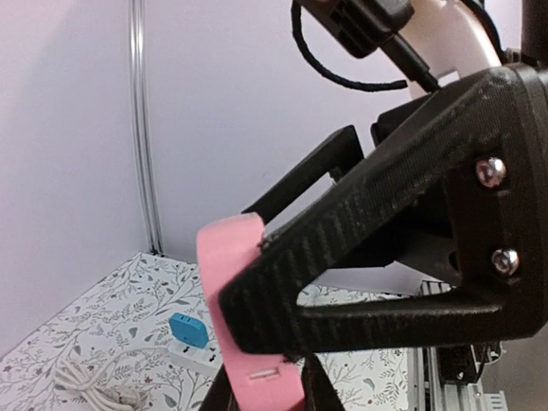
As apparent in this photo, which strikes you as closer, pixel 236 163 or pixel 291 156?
pixel 291 156

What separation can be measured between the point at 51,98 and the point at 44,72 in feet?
0.18

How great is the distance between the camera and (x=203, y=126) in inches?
29.46

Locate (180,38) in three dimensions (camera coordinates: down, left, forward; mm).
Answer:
(-404, 226, 689)

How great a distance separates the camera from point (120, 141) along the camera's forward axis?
74.3 centimetres

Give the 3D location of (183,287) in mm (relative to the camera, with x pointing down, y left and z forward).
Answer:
(189, 209, 708)

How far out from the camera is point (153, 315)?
1.982ft

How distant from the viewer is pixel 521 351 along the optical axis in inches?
17.78

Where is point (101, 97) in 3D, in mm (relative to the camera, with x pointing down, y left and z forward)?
(-254, 404, 656)

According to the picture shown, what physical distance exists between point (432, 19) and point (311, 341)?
112mm

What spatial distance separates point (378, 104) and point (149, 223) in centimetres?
67.6

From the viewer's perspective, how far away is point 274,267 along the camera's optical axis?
61 mm

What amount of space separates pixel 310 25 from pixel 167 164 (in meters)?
0.50

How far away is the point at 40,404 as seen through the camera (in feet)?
1.17

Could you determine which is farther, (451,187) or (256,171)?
(256,171)

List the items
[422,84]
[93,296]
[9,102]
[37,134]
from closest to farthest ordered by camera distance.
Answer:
[422,84] → [9,102] → [37,134] → [93,296]

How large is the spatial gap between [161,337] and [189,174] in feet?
1.37

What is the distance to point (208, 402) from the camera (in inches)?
2.62

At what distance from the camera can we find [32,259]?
51.6 centimetres

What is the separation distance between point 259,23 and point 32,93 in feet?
1.61

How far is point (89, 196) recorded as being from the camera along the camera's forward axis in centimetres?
66.3

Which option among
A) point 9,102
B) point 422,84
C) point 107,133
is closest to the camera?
point 422,84

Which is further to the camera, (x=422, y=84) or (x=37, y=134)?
(x=37, y=134)
